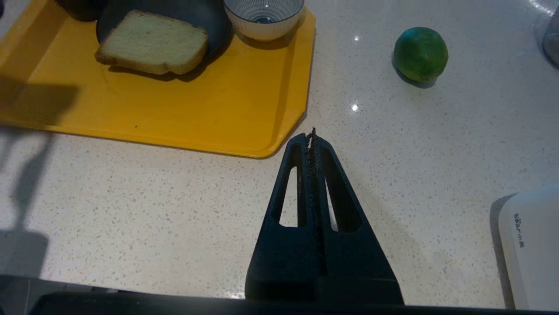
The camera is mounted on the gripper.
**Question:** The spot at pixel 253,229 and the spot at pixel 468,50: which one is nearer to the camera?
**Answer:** the spot at pixel 253,229

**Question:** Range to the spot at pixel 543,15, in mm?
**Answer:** about 456 millimeters

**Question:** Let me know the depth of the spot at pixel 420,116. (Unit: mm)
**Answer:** about 371 millimeters

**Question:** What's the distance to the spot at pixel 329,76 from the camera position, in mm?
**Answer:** about 406 millimeters

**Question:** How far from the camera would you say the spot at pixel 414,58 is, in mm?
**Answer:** about 366 millimeters

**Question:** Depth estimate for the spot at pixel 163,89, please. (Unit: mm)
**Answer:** about 384 millimeters

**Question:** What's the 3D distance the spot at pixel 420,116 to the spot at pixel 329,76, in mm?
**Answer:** about 134 millimeters

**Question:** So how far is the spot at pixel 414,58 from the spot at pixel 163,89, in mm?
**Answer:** about 336 millimeters

